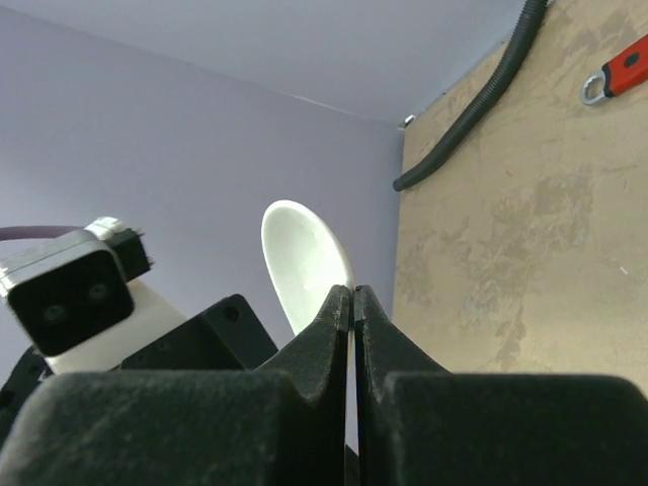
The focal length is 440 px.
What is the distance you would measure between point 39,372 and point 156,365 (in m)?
0.09

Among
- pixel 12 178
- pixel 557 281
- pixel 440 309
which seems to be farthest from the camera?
pixel 12 178

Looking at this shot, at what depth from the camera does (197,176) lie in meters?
0.73

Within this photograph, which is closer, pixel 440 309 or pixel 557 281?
pixel 557 281

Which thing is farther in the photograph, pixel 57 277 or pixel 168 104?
pixel 168 104

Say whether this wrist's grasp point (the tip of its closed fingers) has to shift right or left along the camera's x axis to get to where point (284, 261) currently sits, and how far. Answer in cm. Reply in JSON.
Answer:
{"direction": "left", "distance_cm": 2.5}

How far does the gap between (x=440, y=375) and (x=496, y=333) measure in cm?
49.0

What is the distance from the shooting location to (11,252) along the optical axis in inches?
24.56

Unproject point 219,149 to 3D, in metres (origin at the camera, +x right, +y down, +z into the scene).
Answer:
(-0.173, -0.155, 0.748)

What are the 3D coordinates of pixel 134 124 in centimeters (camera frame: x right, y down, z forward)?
(-29.7, -18.7, 71.5)

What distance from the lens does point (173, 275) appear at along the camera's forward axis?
687mm

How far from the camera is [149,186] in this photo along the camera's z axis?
0.70 meters

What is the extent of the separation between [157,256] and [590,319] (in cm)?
58.3

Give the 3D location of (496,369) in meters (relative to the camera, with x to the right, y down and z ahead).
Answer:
(0.190, 0.139, 0.468)

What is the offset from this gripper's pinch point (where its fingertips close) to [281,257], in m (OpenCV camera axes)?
(-0.025, -0.012, 0.022)

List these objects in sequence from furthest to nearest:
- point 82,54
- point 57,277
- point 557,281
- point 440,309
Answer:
point 82,54 > point 440,309 > point 557,281 > point 57,277

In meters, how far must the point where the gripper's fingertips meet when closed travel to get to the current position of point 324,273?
0.01

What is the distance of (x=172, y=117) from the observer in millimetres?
735

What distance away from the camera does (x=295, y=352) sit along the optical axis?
89mm

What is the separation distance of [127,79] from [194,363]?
2.174 ft

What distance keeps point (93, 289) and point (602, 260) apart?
38.1 cm

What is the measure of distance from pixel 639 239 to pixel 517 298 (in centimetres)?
14.3

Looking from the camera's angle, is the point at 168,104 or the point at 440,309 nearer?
the point at 440,309

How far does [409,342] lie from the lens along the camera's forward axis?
0.09m

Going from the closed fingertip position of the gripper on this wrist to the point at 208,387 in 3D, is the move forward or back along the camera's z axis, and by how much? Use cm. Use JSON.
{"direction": "back", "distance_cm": 11.5}

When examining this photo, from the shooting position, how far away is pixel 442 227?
623 millimetres

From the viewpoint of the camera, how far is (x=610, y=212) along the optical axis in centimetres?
36.5
